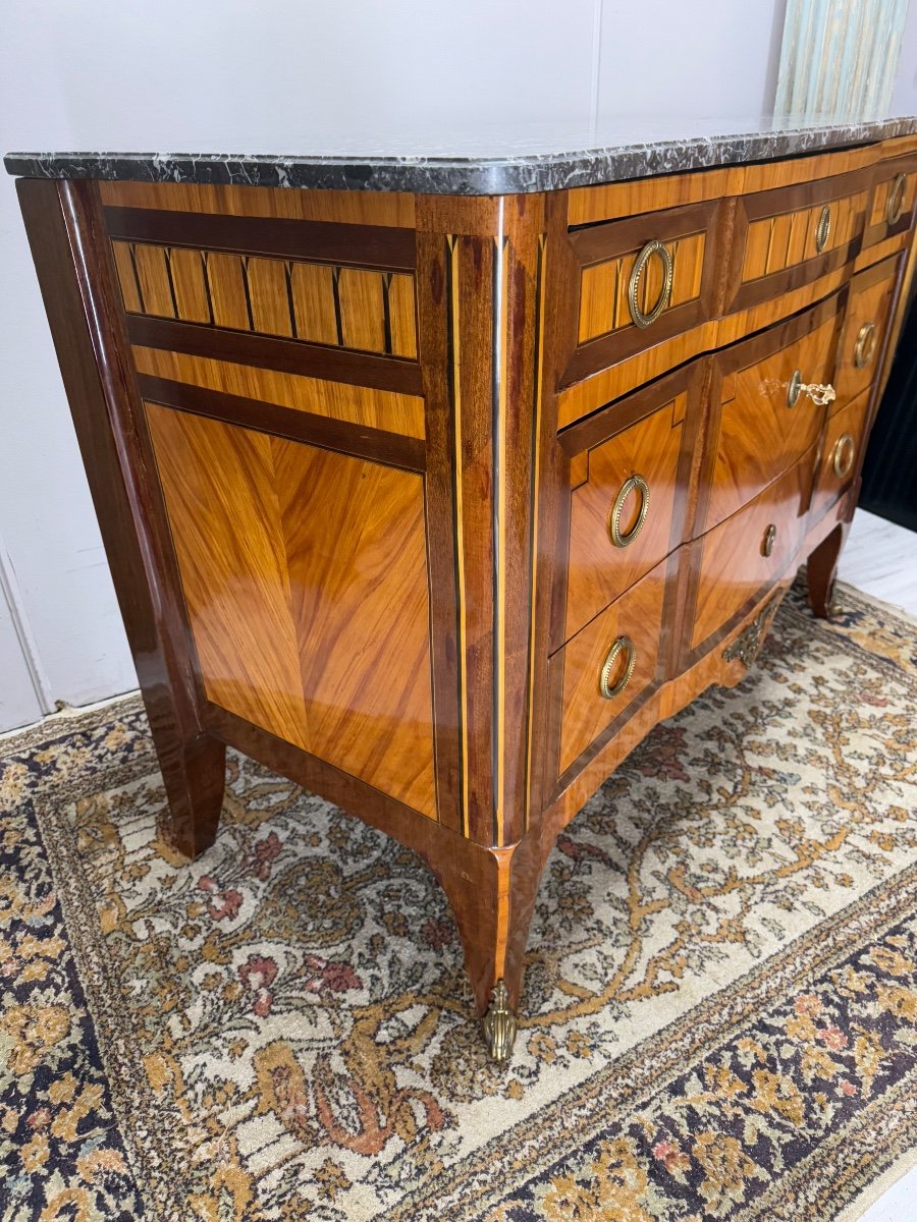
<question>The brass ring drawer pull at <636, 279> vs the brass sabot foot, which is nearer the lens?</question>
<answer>The brass ring drawer pull</answer>
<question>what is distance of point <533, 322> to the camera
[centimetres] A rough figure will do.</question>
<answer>92 centimetres</answer>
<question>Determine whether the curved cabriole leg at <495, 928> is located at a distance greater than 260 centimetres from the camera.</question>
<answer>Nope</answer>
